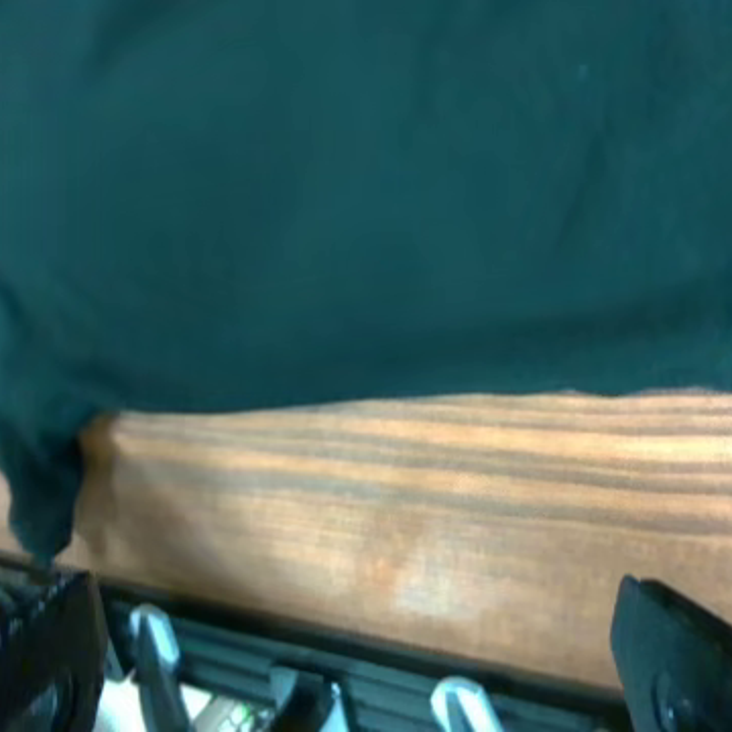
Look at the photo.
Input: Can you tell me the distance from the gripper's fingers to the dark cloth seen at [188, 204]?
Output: 241 mm
